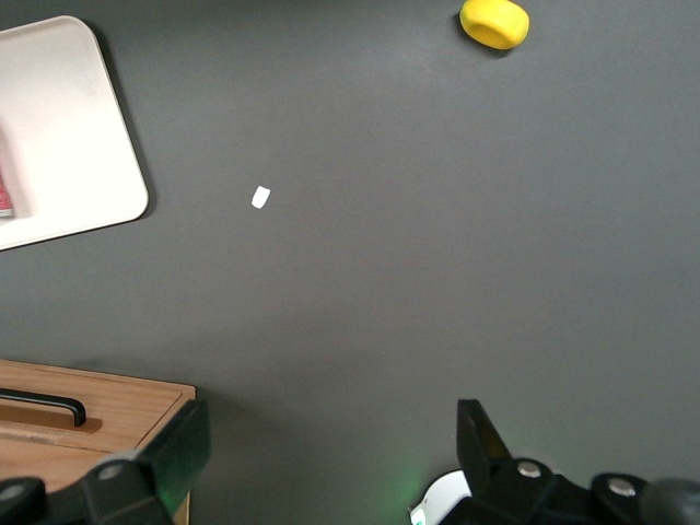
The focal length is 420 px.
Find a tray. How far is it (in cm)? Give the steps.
Location: (55, 131)
Edge pixels: (29, 24), (77, 232)
Apparent size = sqrt((77 - 29)^2 + (232 - 24)^2) = 213 px
Physical size: about 27.4 cm
Depth = focal length * physical size / apparent size = 420 * 27.4 / 213 = 54.0 cm
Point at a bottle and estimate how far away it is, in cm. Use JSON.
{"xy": [6, 199], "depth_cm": 58.8}
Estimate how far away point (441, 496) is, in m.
0.664
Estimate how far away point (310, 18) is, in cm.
54.8
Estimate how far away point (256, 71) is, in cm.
56.1
